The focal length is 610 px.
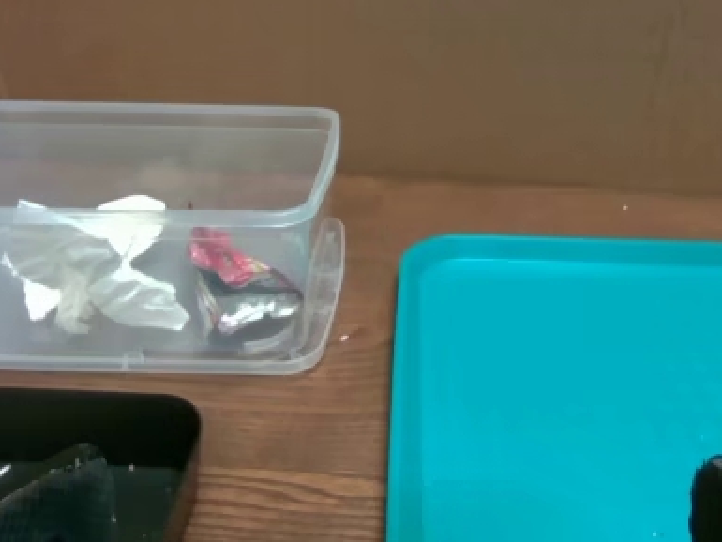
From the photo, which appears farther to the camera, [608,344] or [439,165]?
[439,165]

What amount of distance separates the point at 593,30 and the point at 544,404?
0.348 m

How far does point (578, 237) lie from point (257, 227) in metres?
0.275

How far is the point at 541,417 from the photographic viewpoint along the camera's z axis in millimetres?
329

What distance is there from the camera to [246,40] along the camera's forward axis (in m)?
0.562

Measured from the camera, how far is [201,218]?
31.6 centimetres

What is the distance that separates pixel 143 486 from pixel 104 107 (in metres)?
0.290

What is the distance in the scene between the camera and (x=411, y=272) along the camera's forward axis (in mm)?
442

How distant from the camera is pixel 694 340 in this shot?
383mm

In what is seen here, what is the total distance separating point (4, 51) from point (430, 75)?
1.330ft

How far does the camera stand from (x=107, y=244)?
334mm

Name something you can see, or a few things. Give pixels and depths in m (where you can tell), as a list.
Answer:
- teal tray [627, 392]: 0.344 m
- clear tub [66, 224]

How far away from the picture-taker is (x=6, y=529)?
0.074m

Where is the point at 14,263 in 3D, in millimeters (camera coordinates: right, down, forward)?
(-187, -4, 342)

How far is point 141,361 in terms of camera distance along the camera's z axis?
0.366 meters

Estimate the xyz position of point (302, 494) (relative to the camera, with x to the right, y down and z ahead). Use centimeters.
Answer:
(-2.7, 10.6, 29.2)

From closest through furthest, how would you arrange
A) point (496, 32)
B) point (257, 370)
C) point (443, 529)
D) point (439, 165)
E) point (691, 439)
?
point (443, 529) < point (691, 439) < point (257, 370) < point (496, 32) < point (439, 165)

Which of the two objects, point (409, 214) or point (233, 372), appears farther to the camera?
point (409, 214)
